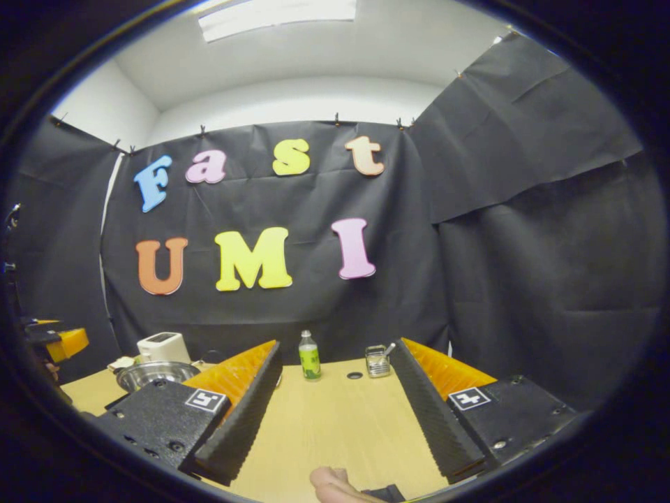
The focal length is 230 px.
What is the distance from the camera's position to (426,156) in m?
1.138

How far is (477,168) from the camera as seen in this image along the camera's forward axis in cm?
73.7

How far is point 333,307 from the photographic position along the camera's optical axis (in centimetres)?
100.9

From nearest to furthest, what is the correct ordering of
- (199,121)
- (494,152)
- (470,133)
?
1. (494,152)
2. (470,133)
3. (199,121)

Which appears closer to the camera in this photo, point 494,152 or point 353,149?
point 494,152

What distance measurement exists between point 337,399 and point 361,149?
1390mm

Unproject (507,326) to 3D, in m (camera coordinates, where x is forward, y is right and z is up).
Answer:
(0.624, 0.662, -0.319)

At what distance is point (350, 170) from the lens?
1170 millimetres

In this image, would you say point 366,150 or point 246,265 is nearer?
point 246,265

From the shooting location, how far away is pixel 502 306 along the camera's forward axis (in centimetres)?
66.6

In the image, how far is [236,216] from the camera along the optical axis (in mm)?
1048

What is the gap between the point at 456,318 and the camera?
37.80 inches

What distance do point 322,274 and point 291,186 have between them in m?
0.544

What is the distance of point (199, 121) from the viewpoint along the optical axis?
1113mm

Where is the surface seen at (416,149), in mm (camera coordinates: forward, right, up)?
(1240, 519, 739)

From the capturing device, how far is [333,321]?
1.003 metres

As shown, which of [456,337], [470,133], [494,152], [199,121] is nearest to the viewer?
[494,152]

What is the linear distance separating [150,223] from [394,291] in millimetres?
1396

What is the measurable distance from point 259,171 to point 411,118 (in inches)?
48.20

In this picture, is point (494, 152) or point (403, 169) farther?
point (403, 169)

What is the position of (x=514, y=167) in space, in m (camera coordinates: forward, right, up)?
(0.541, 0.622, 0.338)

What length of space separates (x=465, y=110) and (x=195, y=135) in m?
1.549

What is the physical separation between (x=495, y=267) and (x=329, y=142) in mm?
1150
